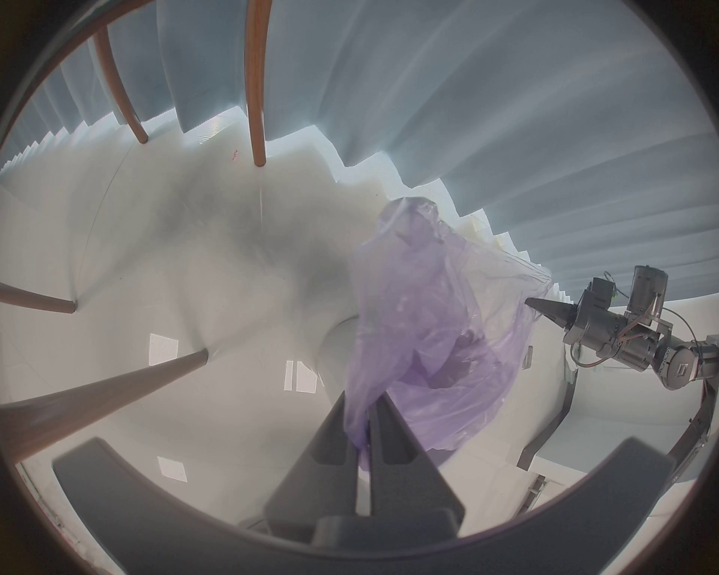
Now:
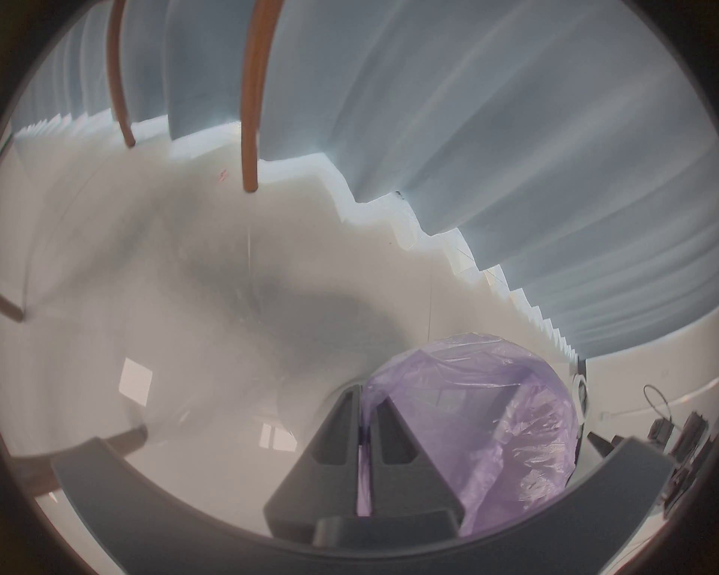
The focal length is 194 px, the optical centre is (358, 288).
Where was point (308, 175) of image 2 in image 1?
[304, 146]
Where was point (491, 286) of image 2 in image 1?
[477, 231]
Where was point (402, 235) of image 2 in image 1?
[388, 189]
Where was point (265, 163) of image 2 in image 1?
[267, 141]
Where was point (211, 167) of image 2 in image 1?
[223, 152]
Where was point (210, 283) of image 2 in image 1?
[242, 241]
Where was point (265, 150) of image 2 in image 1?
[267, 133]
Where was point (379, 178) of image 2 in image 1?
[362, 146]
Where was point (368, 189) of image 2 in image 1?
[355, 155]
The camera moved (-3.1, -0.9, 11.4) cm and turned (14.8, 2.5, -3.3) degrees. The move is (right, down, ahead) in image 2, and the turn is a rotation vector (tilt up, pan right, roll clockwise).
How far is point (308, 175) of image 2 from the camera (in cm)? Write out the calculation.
In image 1: (304, 146)
Lens distortion: too large to triangulate
Depth ≈ 37.2 cm
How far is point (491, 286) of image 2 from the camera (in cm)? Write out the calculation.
In image 1: (477, 231)
Lens distortion: too large to triangulate
Depth ≈ 56.5 cm
